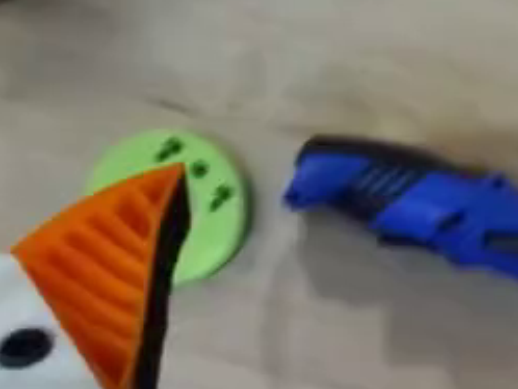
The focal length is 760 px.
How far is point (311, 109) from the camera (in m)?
0.441
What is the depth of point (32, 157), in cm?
44.2
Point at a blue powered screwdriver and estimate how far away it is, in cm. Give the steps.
Location: (448, 213)
Endpoints: (435, 251), (460, 168)
Apparent size = sqrt((460 - 435)**2 + (251 - 168)**2) = 87 px
Real size ~ 4.6 cm
Depth = focal length * real size / apparent size = 760 * 4.6 / 87 = 40.2 cm
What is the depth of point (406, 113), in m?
0.439
